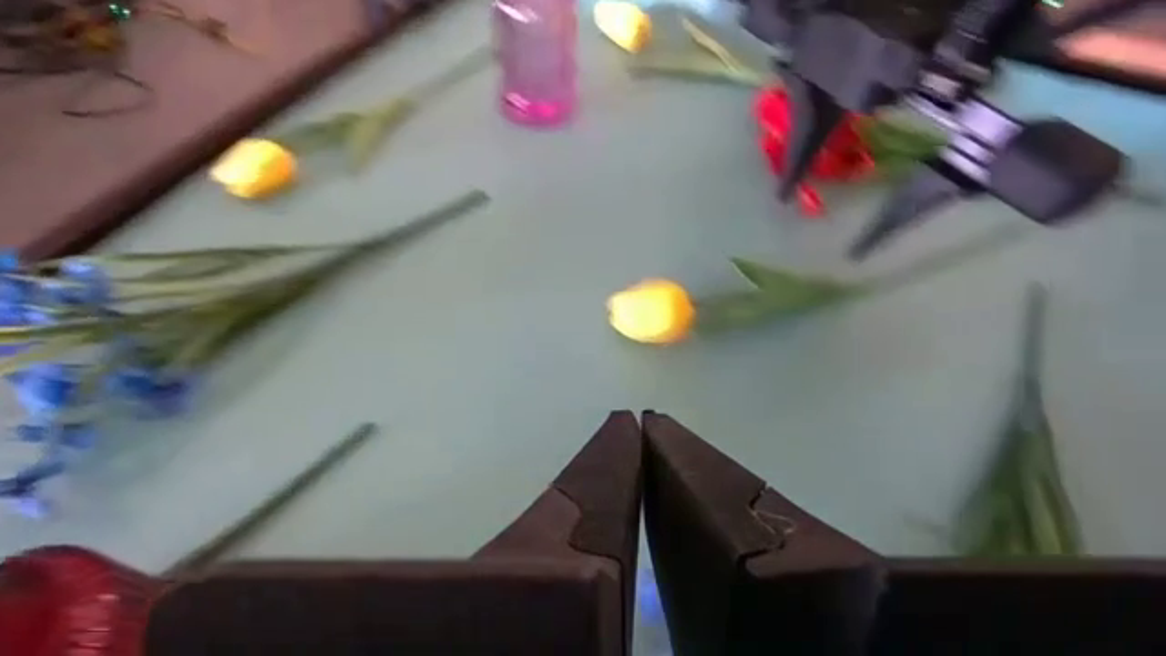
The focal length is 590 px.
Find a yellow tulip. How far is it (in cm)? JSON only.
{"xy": [649, 308], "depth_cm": 33.5}
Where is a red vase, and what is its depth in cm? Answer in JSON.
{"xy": [75, 598], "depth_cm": 17.4}
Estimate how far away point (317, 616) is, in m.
0.035
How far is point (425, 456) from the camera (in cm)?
30.6
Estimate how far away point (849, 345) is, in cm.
35.4
